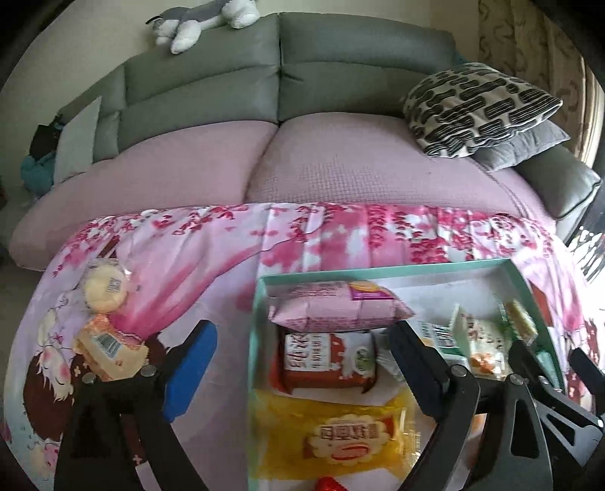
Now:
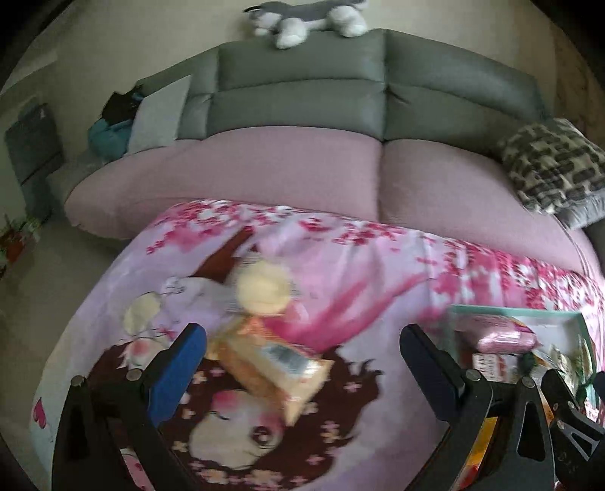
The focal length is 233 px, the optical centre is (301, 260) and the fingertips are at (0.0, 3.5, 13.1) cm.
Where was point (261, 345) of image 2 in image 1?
[94, 335]
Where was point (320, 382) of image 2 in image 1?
[139, 366]
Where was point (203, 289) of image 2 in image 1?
[78, 298]
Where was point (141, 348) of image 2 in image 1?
[47, 355]
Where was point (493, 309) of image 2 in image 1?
[338, 274]
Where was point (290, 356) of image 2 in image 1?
[110, 342]
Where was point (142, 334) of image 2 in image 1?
[46, 343]
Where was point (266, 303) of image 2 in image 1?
[103, 300]
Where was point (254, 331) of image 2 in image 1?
[95, 325]
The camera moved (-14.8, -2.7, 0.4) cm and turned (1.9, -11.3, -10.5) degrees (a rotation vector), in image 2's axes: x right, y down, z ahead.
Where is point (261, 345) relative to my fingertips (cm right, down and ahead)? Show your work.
Match in image 1: (94, 335)
Lens distortion: too large to triangulate
Depth ≈ 18.4 cm
Right of the camera ≈ -3.4 cm
Down from the camera ≈ 7.1 cm
Offset = (right, down, depth) − fingertips = (-3.4, 7.1, 18.4) − (0.0, 3.5, 13.1) = (-3.4, 3.6, 5.3) cm
Is that point where the fingertips would close? no
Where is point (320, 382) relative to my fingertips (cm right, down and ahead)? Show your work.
Match in image 1: (139, 366)
Lens distortion: too large to triangulate
Depth ≈ 18.1 cm
Right of the camera ≈ 1.6 cm
Down from the camera ≈ 10.5 cm
Offset = (right, down, depth) − fingertips = (1.6, 10.5, 18.1) − (0.0, 3.5, 13.1) = (1.6, 7.0, 5.0) cm
Is that point where the fingertips would close? no
